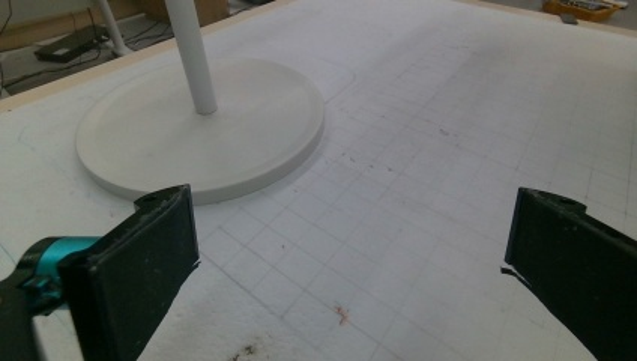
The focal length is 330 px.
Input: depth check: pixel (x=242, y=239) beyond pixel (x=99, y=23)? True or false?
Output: false
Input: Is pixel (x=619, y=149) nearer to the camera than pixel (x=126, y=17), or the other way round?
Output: pixel (x=619, y=149)
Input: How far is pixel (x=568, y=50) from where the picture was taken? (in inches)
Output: ~18 in
